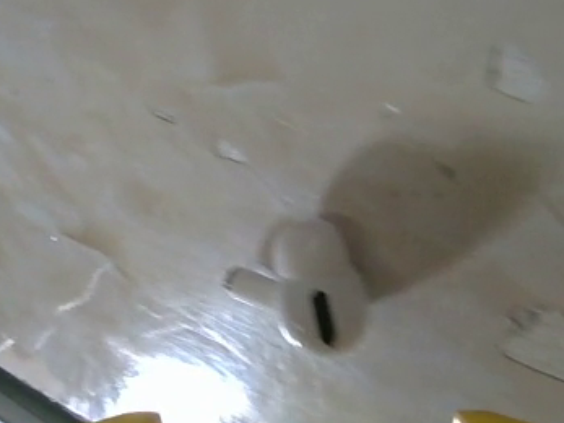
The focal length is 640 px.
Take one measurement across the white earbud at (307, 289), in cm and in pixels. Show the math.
True span ≈ 2.4 cm
Opposite edges: (271, 247), (353, 344)
Span in the image = sqrt((353 - 271)^2 + (344 - 247)^2) = 127 px
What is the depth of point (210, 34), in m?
0.107
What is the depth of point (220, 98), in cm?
11.2
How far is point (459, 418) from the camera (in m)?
0.087
